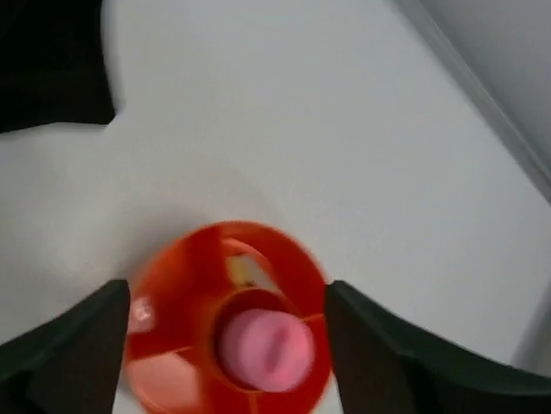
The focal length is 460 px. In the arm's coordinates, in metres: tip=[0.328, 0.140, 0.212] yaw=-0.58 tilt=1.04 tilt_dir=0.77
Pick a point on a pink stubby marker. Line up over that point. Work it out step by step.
Pink stubby marker: at (266, 348)
Where the gripper would land: (126, 292)
Offset right in the picture: about 0.052 m
Offset up in the picture: about -0.030 m
Picture right, in the arm's axes = (cos(yaw), sin(yaw)) = (cos(-0.58), sin(-0.58)) = (0.836, -0.548)
Picture up, in the arm's axes = (-sin(yaw), cos(yaw)) = (0.548, 0.836)
Move = offset right * picture right + offset up * picture up = 0.052 * (0.836, -0.548) + (-0.030) * (0.548, 0.836) = (0.027, -0.054) m
Target = tip + move = (0.328, 0.140) + (0.027, -0.054) = (0.355, 0.086) m
Length of the move = sqrt(0.027^2 + (-0.054)^2) = 0.060 m
Lined up to begin with (within 0.02 m)? 0.060 >= 0.02, so no
